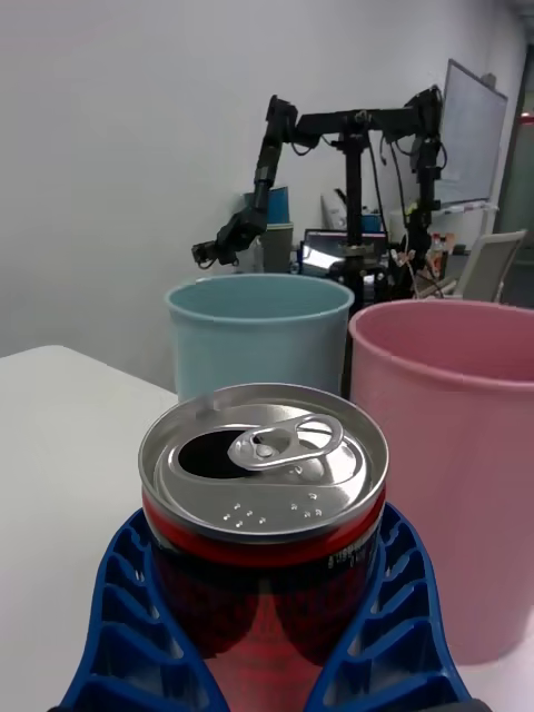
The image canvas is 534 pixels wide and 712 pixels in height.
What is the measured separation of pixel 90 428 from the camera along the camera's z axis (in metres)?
0.593

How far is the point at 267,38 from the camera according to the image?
1.914 metres

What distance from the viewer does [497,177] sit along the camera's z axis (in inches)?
229.35

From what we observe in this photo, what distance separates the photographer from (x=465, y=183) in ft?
12.031

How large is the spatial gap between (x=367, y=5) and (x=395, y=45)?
42.1cm

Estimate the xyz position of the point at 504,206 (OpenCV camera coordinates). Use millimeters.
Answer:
(3463, -2196, 6193)

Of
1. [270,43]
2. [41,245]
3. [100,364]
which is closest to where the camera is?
[100,364]

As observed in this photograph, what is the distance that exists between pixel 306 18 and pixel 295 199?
0.833m

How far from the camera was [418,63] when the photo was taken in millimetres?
3110

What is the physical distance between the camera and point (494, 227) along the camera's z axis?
6357 mm

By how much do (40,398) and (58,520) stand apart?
292 mm

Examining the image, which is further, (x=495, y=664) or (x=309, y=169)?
(x=309, y=169)

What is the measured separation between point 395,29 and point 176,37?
1.913m

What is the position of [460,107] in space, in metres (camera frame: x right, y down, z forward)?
(1.429, -1.827, 3.125)

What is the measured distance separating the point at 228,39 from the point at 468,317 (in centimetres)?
190.2

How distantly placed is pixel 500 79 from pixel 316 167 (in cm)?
387.8

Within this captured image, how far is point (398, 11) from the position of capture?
2747mm

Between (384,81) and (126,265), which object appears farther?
(384,81)

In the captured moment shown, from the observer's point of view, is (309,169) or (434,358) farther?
(309,169)

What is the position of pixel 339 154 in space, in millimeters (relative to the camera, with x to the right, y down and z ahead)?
(454, -1206, 2549)

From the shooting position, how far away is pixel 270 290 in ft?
1.501

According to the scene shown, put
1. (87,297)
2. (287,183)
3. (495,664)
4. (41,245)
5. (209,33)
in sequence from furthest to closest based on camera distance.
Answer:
(287,183)
(209,33)
(87,297)
(41,245)
(495,664)

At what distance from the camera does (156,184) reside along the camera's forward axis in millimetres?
1632
